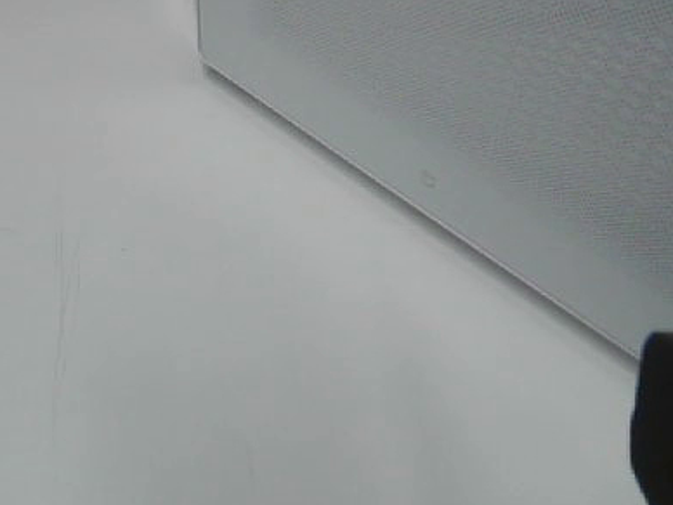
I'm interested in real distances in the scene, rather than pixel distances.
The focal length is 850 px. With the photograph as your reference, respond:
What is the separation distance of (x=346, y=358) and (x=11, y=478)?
0.155m

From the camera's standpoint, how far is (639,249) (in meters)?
0.370

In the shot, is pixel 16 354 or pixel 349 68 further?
pixel 349 68

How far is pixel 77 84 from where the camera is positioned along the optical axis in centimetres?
51.3

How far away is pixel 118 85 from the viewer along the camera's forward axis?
51.6 cm

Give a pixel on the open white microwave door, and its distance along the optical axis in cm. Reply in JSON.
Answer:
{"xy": [528, 77], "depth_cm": 35.5}

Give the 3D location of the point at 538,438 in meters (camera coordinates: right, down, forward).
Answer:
(0.090, 0.082, 0.394)

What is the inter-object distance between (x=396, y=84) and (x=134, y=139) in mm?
165

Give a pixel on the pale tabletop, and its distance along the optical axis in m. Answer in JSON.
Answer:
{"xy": [7, 163], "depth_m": 0.470}

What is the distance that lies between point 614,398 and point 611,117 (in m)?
0.141

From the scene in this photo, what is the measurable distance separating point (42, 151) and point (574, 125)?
29.2cm

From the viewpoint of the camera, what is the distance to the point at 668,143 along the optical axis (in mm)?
328

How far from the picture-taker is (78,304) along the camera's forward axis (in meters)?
0.417

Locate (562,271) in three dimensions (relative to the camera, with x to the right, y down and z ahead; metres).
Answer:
(0.107, 0.009, 0.414)

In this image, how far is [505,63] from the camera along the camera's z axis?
359 mm

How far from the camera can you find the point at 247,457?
1.236 feet

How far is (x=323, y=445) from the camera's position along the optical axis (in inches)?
15.08

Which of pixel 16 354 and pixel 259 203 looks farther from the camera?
pixel 259 203
